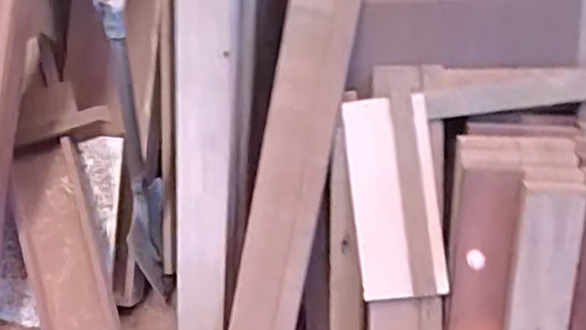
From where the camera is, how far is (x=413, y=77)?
1394 mm

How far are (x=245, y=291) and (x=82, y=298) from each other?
1.505 feet

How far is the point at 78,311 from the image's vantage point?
1664 mm

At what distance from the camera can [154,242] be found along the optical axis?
5.837 feet

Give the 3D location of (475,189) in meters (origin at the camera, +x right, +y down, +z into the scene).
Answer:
(0.372, 0.051, 1.277)

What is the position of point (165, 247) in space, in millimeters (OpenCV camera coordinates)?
(-367, 237, 1796)

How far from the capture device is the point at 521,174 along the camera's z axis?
4.091 feet

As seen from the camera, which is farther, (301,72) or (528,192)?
(301,72)

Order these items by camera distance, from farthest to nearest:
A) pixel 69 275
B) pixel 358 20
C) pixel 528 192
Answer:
pixel 69 275 → pixel 358 20 → pixel 528 192

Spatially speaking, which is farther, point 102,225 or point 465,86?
point 102,225

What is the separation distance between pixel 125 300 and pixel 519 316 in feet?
3.511

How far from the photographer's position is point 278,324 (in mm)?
1562

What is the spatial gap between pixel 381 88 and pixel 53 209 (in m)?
0.931

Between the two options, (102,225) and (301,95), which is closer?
(301,95)

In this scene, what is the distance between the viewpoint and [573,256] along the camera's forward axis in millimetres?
1245

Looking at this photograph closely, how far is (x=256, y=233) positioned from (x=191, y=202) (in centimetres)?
28.3

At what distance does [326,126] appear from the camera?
4.760 ft

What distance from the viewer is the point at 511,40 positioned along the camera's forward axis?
1406 millimetres

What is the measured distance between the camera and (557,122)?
1.366m

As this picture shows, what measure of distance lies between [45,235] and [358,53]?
978mm

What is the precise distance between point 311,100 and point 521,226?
1.729 feet

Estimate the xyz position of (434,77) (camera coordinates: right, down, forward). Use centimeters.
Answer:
(31.7, -19.5, 139.3)

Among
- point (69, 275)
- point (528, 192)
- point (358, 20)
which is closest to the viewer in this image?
point (528, 192)
